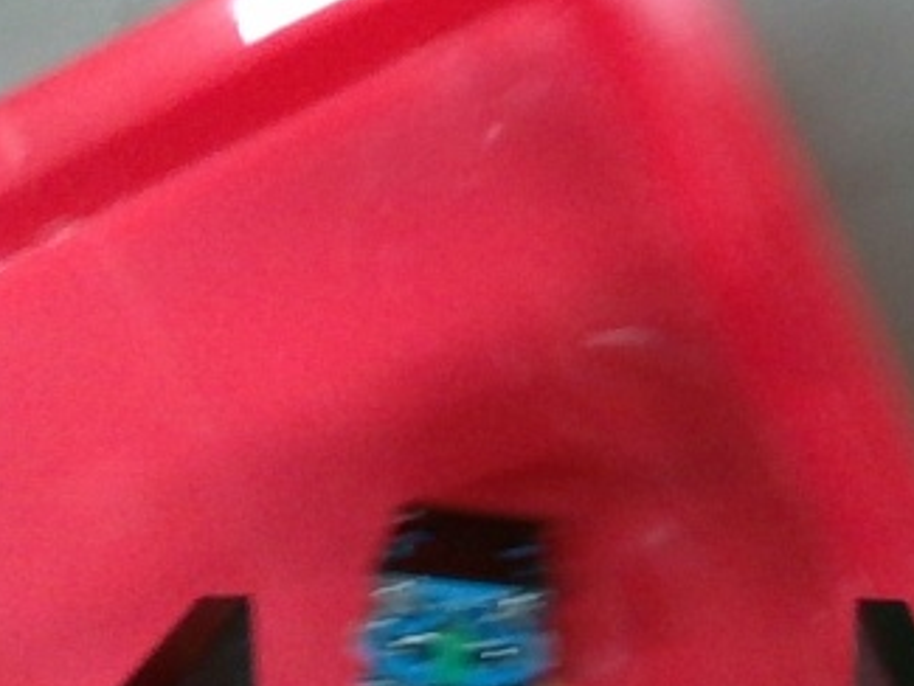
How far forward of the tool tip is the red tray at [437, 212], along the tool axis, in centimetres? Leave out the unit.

5.7

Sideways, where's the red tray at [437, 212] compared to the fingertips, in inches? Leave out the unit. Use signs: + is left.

1.1

